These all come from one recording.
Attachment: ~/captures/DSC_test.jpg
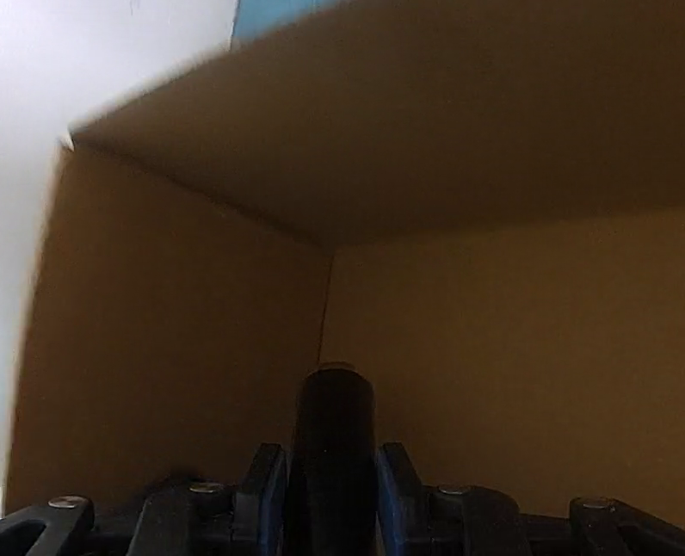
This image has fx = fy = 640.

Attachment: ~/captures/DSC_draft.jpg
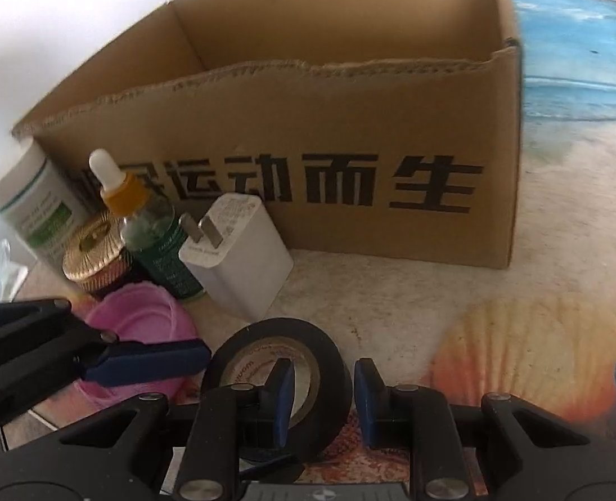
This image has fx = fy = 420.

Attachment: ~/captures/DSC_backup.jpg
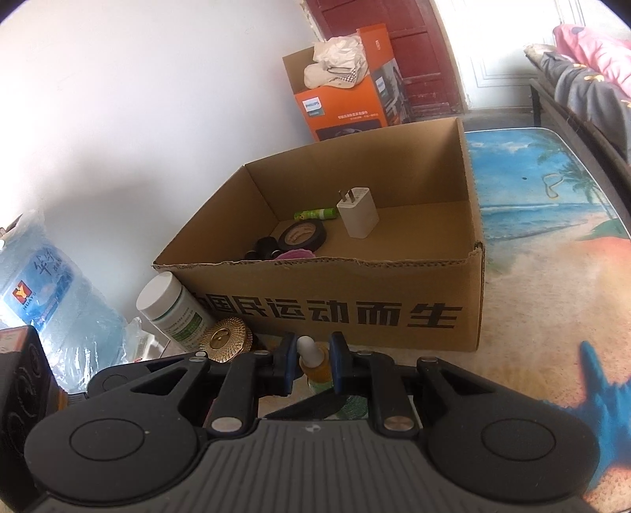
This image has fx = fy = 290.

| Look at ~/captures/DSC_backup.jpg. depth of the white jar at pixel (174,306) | 25.2 centimeters |
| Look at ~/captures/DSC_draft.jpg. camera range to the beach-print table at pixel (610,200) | 18.5 centimeters |
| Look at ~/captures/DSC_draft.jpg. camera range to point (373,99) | 13.0 centimeters |
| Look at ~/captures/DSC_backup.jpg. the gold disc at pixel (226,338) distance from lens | 25.9 centimeters |
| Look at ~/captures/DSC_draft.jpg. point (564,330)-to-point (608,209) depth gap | 2.9 centimeters |
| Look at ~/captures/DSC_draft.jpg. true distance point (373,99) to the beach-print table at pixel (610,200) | 15.4 centimeters |
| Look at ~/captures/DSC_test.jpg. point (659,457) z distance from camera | 16.0 centimeters |
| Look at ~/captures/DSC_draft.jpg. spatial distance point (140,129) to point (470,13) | 24.9 centimeters |
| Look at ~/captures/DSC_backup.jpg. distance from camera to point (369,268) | 16.5 centimeters |
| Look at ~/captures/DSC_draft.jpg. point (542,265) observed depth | 17.6 centimeters |
